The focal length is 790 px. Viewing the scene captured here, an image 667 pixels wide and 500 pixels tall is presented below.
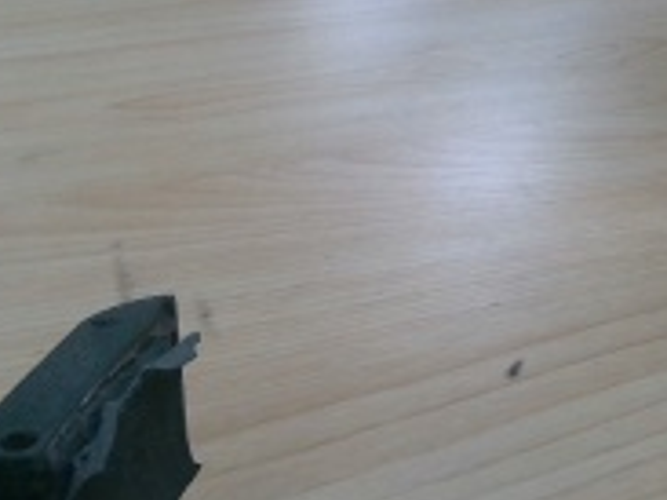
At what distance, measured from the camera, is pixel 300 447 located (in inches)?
7.61

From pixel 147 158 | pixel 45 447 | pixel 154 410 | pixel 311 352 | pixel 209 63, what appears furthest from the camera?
pixel 209 63

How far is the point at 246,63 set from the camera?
0.337 m

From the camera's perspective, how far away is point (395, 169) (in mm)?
285

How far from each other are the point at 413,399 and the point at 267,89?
16.2 centimetres

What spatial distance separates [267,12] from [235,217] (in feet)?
0.492

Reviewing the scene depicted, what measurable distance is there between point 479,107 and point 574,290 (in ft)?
0.348

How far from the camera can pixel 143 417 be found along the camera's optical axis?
84mm

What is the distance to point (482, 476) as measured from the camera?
18.9 cm

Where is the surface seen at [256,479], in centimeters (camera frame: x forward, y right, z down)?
(18.6, -1.8, 5.5)

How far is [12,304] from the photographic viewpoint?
0.739ft

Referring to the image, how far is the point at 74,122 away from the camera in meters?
0.297

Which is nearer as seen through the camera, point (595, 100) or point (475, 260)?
point (475, 260)

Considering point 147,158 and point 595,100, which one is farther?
point 595,100

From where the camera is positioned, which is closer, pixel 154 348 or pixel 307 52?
pixel 154 348

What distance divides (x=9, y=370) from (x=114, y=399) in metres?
0.142

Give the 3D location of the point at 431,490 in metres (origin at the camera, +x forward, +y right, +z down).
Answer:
(0.185, 0.024, 0.058)

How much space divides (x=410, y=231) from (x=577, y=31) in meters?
0.181

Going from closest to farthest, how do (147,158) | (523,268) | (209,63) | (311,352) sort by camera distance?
(311,352) → (523,268) → (147,158) → (209,63)

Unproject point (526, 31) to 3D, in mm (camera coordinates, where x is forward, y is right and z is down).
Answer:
(376, 91, -103)

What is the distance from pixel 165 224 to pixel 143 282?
0.027 m

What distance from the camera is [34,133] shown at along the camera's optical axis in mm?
290

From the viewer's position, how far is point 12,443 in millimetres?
69
